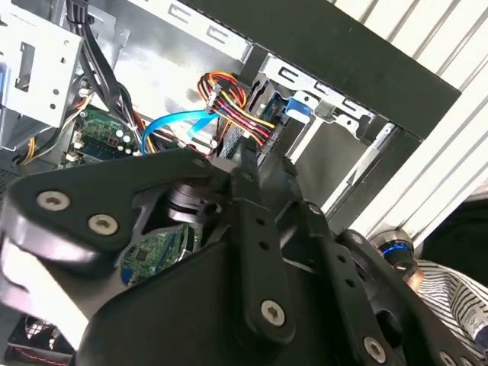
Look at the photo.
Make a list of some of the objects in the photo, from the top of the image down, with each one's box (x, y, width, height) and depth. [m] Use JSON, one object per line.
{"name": "black cable bundle", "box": [66, 0, 78, 144], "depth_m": 0.216}
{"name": "multicolored wire bundle", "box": [197, 72, 77, 74], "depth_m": 0.201}
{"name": "multicolored wire bundle", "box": [17, 94, 76, 71], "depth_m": 0.342}
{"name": "green circuit board", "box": [83, 108, 53, 43], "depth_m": 0.342}
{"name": "blue flat cable", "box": [141, 110, 76, 46], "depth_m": 0.235}
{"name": "blue flat cable", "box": [188, 114, 30, 25], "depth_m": 0.293}
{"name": "green circuit board", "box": [122, 225, 66, 61], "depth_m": 0.447}

